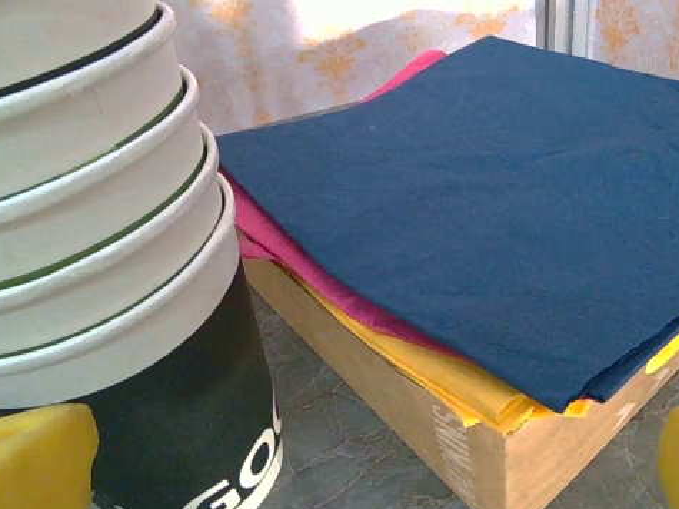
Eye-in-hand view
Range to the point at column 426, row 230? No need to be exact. 20 centimetres
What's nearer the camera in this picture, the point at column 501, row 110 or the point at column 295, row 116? the point at column 501, row 110
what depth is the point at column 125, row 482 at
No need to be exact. 17 centimetres
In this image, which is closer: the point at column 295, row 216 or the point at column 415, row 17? the point at column 295, row 216
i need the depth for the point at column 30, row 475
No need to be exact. 8 centimetres
